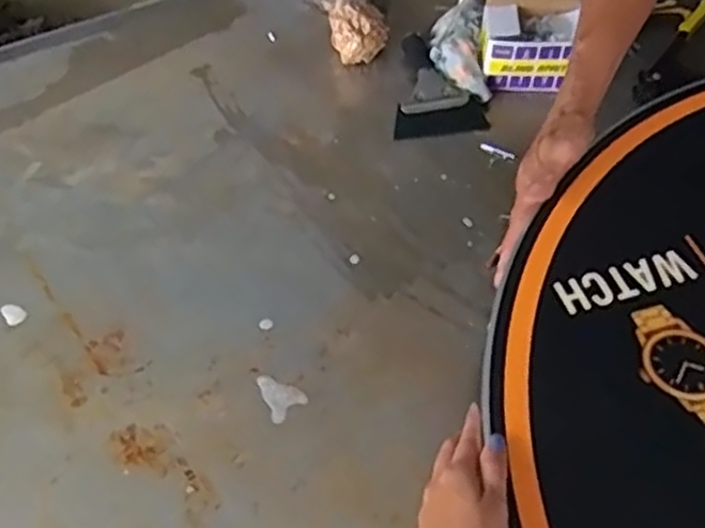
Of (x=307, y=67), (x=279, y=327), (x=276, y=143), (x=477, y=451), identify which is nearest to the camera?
(x=477, y=451)

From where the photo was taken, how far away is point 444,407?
0.731 metres

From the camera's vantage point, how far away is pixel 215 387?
76.8 centimetres

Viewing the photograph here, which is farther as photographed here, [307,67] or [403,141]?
[307,67]

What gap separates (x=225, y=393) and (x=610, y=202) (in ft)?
1.357

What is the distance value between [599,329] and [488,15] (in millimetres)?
557

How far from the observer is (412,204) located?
0.908 metres

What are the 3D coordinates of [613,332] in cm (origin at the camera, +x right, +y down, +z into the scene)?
(20.9, 5.5, 61.2)

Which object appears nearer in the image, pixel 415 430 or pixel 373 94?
pixel 415 430

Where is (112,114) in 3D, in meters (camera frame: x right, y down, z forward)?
(-0.323, -0.201, 1.018)

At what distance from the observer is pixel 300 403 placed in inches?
29.84

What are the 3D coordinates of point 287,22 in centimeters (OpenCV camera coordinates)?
(-9.7, -36.0, 112.9)

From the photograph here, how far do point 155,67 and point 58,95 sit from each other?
0.455 ft

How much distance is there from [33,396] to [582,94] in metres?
0.617

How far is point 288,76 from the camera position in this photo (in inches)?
42.14

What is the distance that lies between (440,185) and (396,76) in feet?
0.712

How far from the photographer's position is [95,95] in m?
1.039

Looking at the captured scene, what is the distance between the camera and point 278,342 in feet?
2.621

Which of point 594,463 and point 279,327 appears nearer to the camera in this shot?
point 594,463

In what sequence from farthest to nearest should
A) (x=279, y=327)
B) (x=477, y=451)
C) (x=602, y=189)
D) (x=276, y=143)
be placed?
(x=276, y=143), (x=279, y=327), (x=602, y=189), (x=477, y=451)

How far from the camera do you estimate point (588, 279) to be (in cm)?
64.3

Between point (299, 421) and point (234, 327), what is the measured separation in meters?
0.129

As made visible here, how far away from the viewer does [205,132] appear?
981 mm
